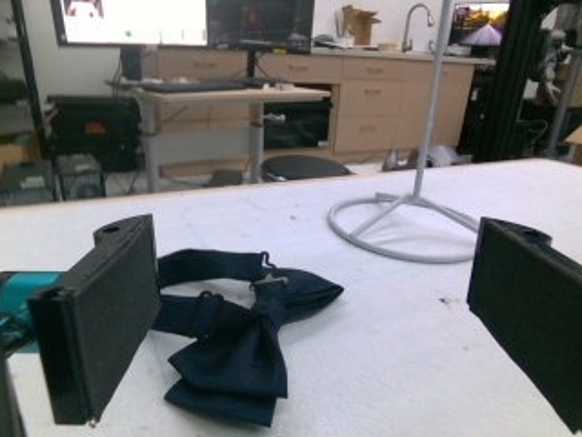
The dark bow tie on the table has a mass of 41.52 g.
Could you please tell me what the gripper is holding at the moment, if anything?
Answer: Nothing, it is empty
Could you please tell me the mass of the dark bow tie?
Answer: The dark bow tie has a mass of 41.52 g.
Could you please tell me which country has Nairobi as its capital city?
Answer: Kenya
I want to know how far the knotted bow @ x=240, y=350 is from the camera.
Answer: 6.8 inches
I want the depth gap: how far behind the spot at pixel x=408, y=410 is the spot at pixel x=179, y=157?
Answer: 66.2 inches
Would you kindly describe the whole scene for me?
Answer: A dark navy bow tie with a strap lies on a white tabletop, with a grey metal stand behind it. Two black gripper jaws frame the view at the left and right. In the background there are screens above a desk, light wooden cabinets and a counter with a tap.
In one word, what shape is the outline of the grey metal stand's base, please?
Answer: Round
